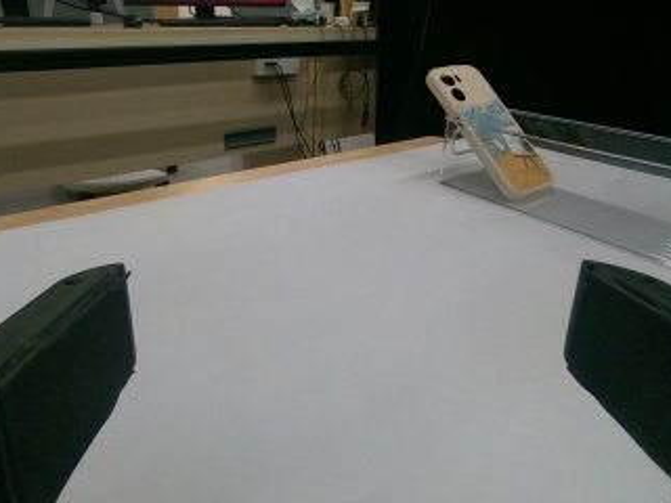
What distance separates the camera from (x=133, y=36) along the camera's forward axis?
1241 mm

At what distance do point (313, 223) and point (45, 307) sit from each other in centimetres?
34.5

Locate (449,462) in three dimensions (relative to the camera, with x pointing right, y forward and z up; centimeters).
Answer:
(4.8, 19.6, -8.9)

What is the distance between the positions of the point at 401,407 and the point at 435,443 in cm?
2.4

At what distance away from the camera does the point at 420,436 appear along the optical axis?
8.13 inches

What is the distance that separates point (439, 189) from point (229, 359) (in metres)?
0.34

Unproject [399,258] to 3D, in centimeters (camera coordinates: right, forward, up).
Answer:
(4.9, 35.7, -0.6)

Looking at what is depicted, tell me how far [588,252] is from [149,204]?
1.282ft

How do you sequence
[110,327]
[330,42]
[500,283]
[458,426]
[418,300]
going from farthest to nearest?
[330,42] → [500,283] → [418,300] → [458,426] → [110,327]

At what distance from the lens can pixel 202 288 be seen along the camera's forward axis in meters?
0.31

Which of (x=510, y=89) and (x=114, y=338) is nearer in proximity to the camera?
(x=114, y=338)

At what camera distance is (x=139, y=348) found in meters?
0.25

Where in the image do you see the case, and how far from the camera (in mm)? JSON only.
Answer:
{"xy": [489, 133], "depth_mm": 485}

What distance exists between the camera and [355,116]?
1.88 metres

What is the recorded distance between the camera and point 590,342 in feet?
0.29

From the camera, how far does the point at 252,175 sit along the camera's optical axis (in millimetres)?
575

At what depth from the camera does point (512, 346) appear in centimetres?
26.8

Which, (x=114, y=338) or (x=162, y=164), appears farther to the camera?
(x=162, y=164)
